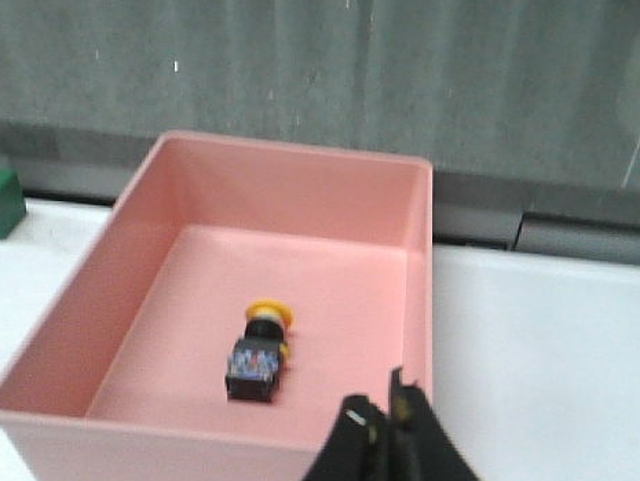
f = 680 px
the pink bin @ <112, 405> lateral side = left
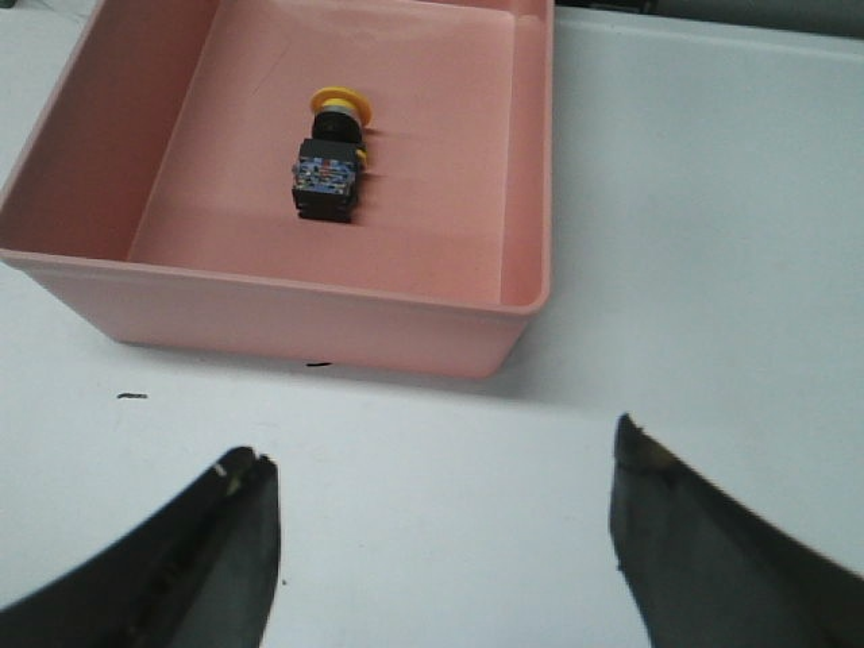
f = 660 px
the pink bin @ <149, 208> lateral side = left
